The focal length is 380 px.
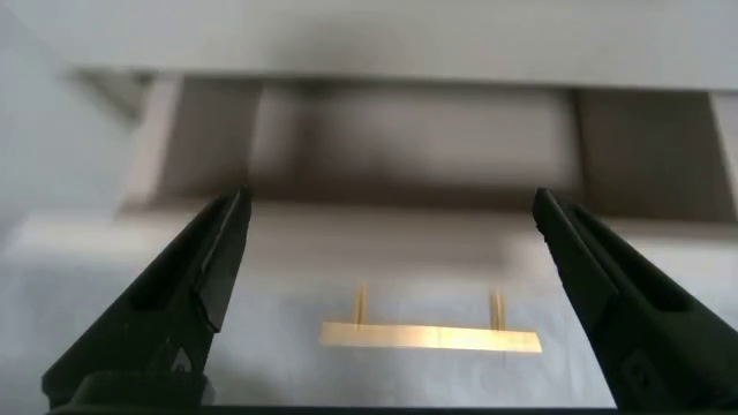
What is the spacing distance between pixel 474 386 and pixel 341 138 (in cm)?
52.2

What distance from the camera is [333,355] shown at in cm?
67.0

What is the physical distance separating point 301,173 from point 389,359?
0.428 meters

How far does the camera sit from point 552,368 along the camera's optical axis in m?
0.665

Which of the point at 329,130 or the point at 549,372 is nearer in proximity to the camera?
the point at 329,130

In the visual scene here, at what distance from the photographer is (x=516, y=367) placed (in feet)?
2.190

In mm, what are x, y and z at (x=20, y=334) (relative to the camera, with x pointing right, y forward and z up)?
(-644, 695, -236)

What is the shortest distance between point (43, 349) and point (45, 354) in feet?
0.033

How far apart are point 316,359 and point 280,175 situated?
40.6cm

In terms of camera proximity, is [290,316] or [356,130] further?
[290,316]

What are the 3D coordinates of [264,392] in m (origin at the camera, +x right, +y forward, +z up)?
(-0.177, 0.647, -0.319)

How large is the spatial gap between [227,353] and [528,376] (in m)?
0.535

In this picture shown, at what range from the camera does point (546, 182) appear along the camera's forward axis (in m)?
0.378

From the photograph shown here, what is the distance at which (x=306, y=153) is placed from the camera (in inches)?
15.67

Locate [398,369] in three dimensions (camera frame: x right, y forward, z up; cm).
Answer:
(5.6, 67.1, -28.9)

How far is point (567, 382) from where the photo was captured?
2.181 feet

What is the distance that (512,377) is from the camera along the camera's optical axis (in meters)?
0.666

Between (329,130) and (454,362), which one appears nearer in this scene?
(329,130)

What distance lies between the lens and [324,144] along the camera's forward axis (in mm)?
399

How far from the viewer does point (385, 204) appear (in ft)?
1.275

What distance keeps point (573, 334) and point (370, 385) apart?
14.81 inches
